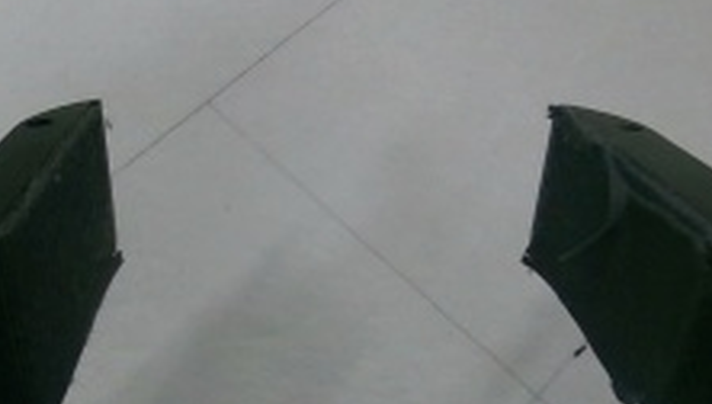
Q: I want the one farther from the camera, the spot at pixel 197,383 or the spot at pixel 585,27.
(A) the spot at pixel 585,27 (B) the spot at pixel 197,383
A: (A) the spot at pixel 585,27
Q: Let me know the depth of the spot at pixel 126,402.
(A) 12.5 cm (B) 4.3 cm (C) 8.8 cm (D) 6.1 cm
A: (A) 12.5 cm
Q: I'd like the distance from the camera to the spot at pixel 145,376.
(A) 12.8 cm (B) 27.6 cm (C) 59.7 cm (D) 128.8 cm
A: (A) 12.8 cm
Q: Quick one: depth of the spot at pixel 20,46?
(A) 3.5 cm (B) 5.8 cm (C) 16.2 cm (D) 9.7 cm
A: (C) 16.2 cm
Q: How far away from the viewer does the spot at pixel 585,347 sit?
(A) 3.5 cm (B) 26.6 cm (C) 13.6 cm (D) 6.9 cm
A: (C) 13.6 cm
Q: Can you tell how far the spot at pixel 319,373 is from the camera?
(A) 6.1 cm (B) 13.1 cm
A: (B) 13.1 cm
